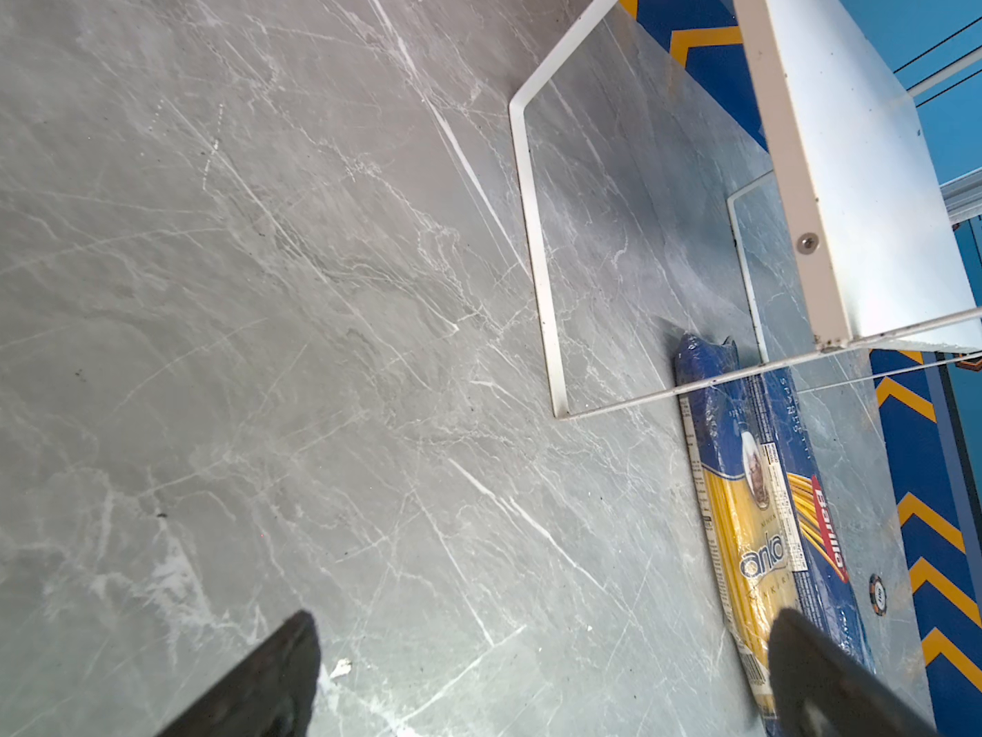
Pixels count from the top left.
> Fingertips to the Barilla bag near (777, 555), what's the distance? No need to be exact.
It's 0.32 meters.
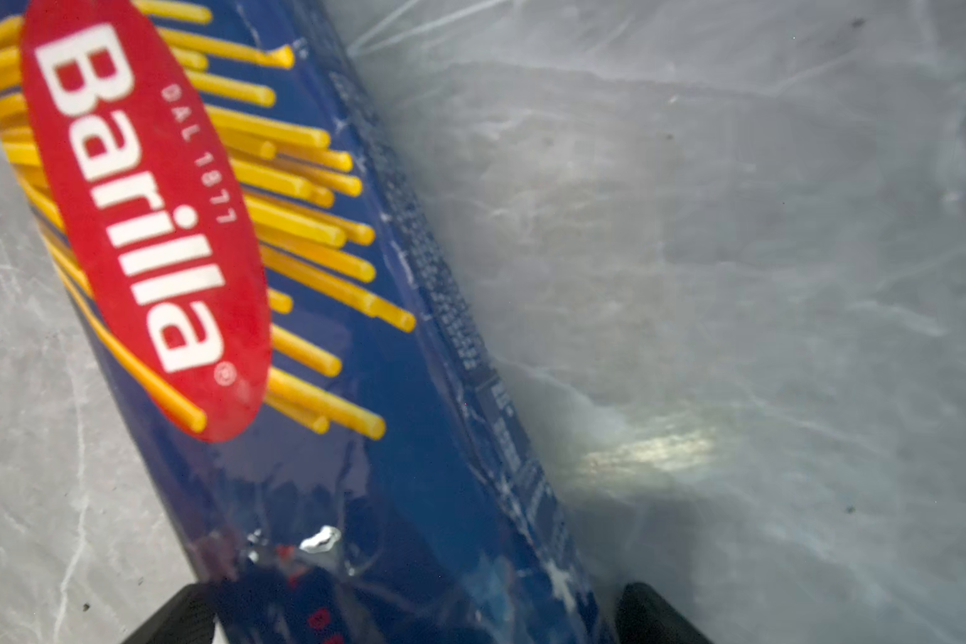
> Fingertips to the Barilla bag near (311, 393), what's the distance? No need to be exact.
It's 0.06 meters.
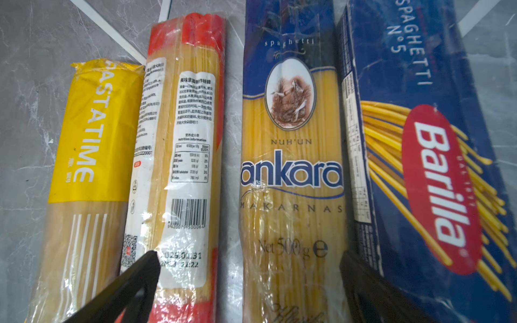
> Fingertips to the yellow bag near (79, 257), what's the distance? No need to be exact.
It's 0.16 meters.
